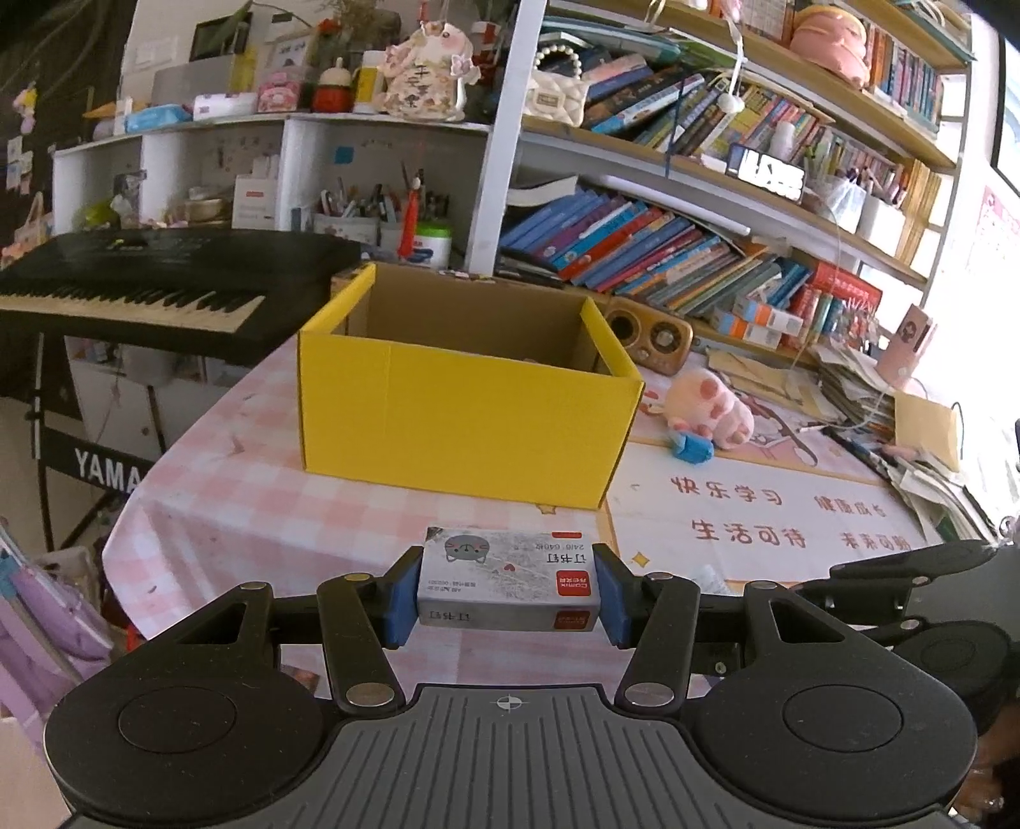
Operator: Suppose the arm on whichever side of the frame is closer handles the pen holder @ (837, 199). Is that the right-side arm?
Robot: yes
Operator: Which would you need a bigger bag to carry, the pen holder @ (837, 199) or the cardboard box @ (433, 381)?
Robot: the cardboard box
